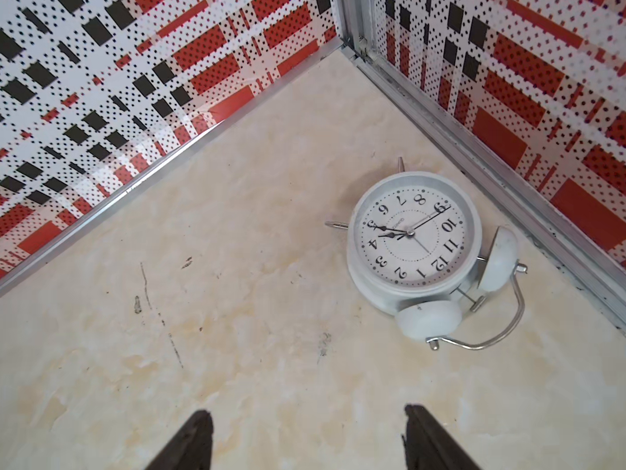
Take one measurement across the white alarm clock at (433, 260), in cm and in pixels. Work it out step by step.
True span ≈ 16.2 cm
Edges: (363, 195), (510, 331)
Span in pixels = √((510 - 363)² + (331 - 195)²) = 200 px
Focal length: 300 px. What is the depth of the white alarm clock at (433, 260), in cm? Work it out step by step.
Depth = focal length × true span / span in pixels = 300 × 16.2 / 200 = 24.3 cm
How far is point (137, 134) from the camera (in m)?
0.434
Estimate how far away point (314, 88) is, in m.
0.402
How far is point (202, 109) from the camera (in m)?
0.442
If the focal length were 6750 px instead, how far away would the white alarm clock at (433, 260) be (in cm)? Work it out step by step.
Depth = focal length × true span / span in pixels = 6750 × 16.2 / 200 = 546.8 cm
